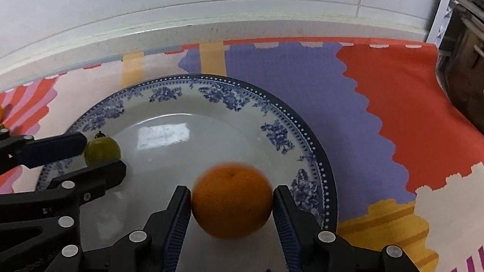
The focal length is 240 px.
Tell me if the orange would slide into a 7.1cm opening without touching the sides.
yes
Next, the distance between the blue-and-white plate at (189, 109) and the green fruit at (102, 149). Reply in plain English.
The real-world distance between the blue-and-white plate and the green fruit is approximately 7.7cm.
